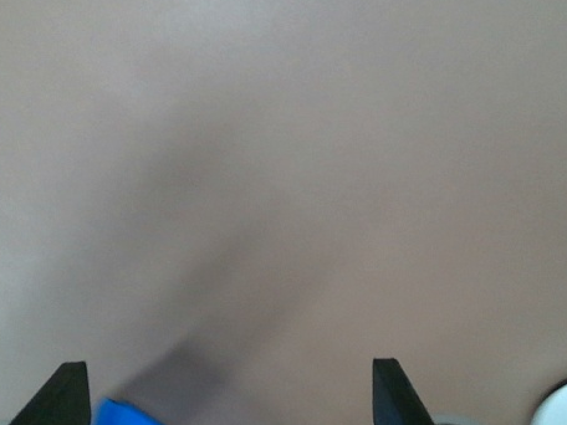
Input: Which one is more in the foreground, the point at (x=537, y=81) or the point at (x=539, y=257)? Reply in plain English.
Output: Looks like the point at (x=537, y=81).
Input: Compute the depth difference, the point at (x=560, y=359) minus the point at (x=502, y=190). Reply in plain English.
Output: Roughly 10.6 cm farther from the camera.
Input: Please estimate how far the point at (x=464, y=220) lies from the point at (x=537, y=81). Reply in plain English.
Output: Roughly 17.4 cm in a straight line.
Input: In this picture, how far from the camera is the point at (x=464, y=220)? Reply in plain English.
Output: Roughly 58.1 cm from the viewpoint.
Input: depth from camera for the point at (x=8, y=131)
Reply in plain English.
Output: That's 46.7 cm.
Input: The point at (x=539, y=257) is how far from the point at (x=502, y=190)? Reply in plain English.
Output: It's about 11.0 cm.
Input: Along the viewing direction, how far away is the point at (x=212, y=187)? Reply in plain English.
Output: Its depth is about 52.1 cm.
